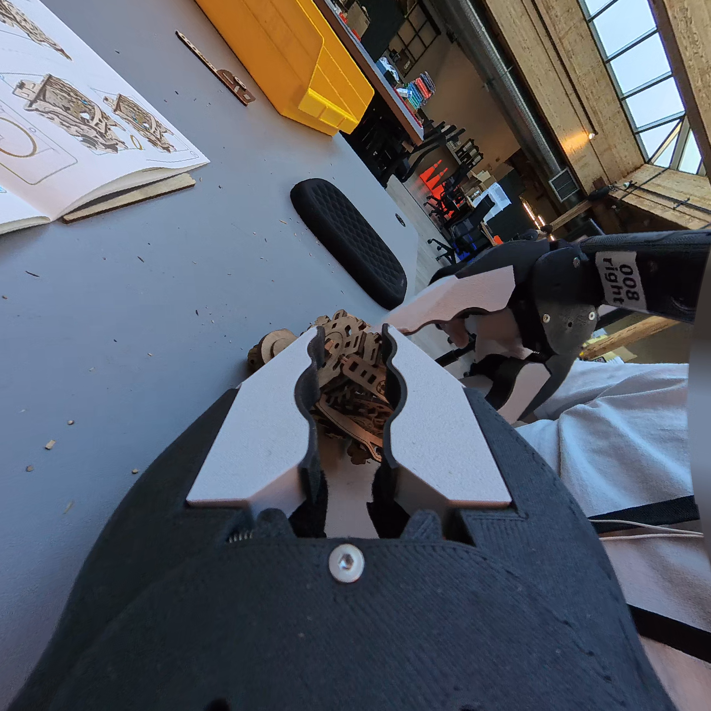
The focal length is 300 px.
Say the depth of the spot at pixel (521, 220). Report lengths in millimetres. approximately 4978 mm
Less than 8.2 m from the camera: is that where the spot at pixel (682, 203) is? yep
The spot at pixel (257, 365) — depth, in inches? approximately 6.5 in
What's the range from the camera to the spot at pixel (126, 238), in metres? approximately 0.160 m
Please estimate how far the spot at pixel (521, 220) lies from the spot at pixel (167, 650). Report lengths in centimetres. approximately 612.3 cm
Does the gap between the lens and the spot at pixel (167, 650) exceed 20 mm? yep
